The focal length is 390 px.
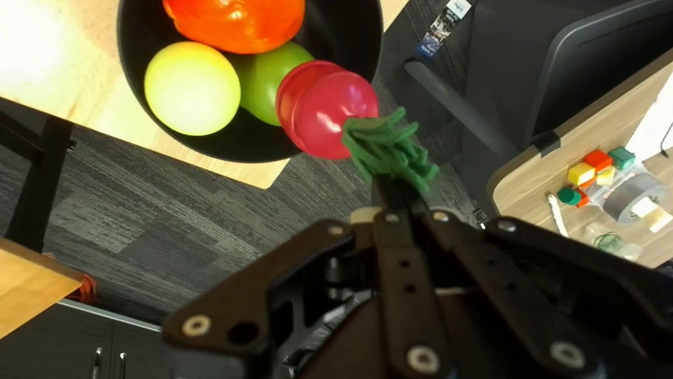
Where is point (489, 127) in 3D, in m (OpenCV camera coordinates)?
(0.314, -0.133, 0.799)

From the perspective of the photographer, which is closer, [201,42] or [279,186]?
[201,42]

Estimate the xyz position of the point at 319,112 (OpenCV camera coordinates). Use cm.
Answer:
(-0.9, -4.0, 19.5)

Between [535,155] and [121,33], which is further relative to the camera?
[535,155]

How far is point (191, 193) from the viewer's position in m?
1.31

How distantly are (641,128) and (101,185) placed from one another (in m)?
1.40

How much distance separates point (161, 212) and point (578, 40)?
1.28 metres

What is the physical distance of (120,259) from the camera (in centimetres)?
139.9

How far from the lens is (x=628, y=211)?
780 mm

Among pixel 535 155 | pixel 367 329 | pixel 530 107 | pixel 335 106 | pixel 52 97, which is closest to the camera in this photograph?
pixel 367 329

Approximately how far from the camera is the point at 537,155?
0.70 metres

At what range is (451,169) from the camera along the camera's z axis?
1.55 m

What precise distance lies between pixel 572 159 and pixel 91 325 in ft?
5.51

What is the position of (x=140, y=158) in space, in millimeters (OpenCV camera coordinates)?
(-602, -100, 1180)

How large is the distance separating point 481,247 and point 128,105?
0.30 meters

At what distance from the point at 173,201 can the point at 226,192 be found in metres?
0.17

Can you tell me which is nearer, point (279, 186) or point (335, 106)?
point (335, 106)

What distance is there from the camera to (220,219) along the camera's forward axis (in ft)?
4.64

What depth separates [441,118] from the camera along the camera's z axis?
1.39 m

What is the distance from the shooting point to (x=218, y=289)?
9.3 centimetres

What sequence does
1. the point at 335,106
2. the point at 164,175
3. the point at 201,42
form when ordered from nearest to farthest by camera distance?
the point at 335,106, the point at 201,42, the point at 164,175

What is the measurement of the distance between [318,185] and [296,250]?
1334 millimetres

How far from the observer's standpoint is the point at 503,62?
1.01 metres
